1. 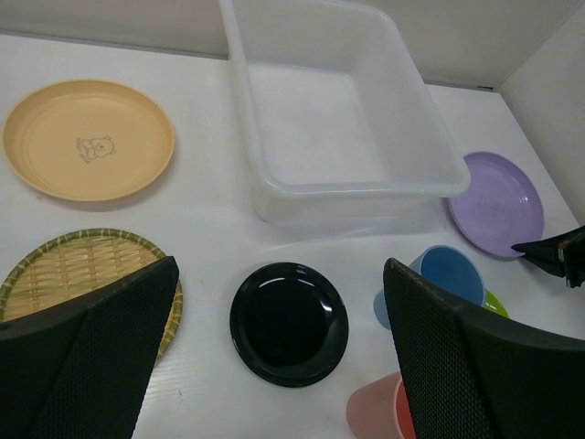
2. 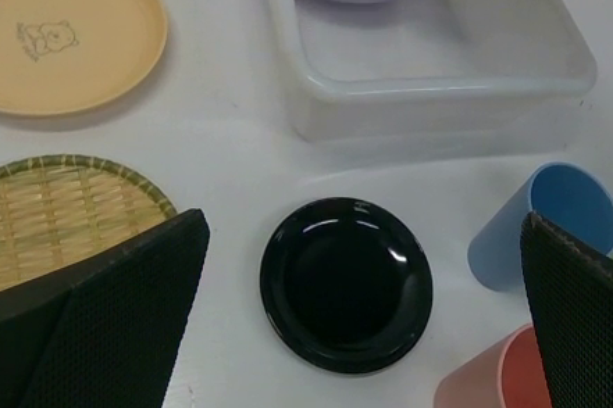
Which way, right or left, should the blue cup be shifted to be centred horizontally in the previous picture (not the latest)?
Left

